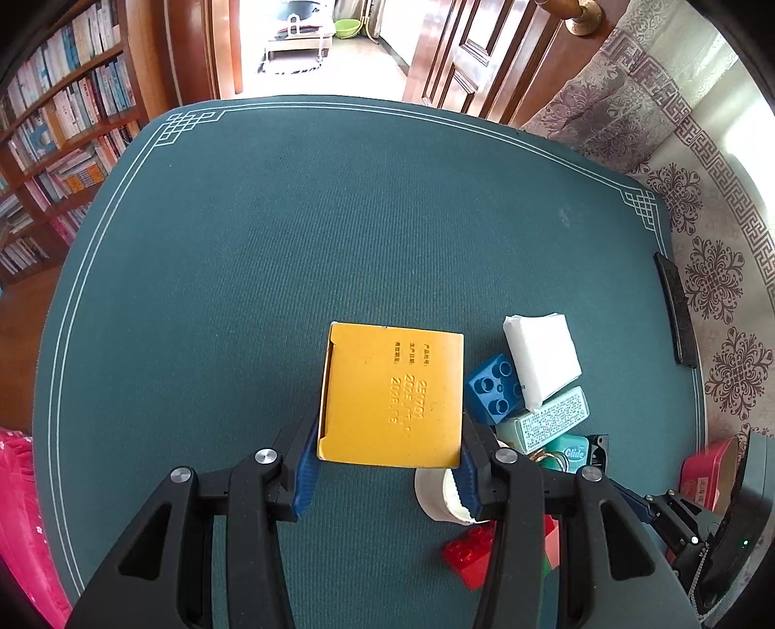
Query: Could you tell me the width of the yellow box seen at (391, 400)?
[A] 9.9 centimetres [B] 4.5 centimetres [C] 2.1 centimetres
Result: B
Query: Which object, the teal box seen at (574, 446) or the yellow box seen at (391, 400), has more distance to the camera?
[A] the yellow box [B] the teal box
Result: B
